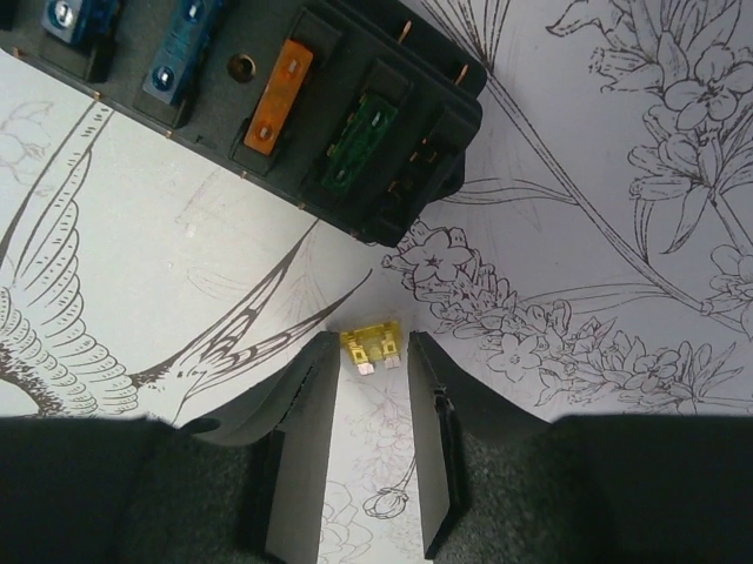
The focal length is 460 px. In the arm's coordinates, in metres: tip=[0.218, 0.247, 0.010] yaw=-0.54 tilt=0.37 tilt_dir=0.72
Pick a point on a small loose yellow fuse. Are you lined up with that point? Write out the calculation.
Small loose yellow fuse: at (370, 350)
Going straight down, the gripper lands at: (362, 340)
Error right in the image ≈ 0.003 m
Error up in the image ≈ -0.004 m
Image right, in the arm's axes = (cos(yaw), sin(yaw)) = (cos(-0.54), sin(-0.54)) = (0.858, -0.514)
Image up, in the arm's axes = (-sin(yaw), cos(yaw)) = (0.514, 0.858)
Move = error right * image right + error up * image up = 0.003 * (0.858, -0.514) + (-0.004) * (0.514, 0.858) = (0.001, -0.005) m
Goal = tip + move = (0.218, 0.247) + (0.001, -0.005) = (0.219, 0.242) m
Length of the move = sqrt(0.001^2 + (-0.005)^2) = 0.005 m
Lined up (within 0.02 m)? 0.005 < 0.02, so yes
